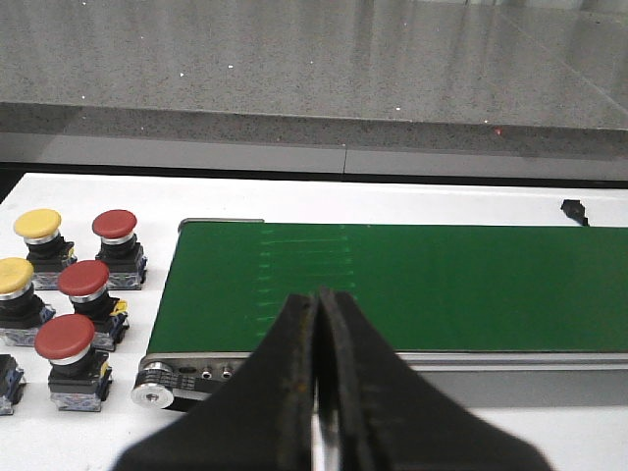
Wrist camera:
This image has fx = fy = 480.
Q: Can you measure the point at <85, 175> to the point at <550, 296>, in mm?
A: 554
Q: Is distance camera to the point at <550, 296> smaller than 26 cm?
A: no
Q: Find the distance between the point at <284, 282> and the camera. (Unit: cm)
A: 39.9
